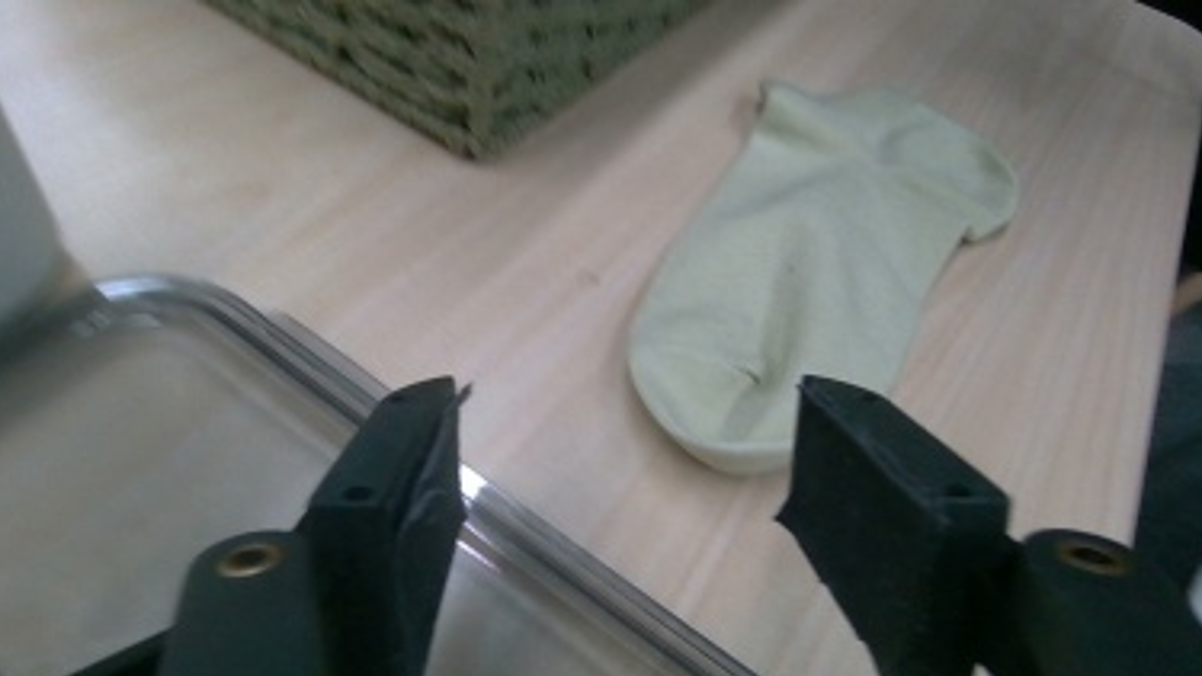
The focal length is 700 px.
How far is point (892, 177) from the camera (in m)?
0.24
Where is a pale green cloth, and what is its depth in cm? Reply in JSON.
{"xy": [860, 187], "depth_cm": 23.8}
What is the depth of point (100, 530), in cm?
13.3
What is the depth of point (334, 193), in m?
0.20
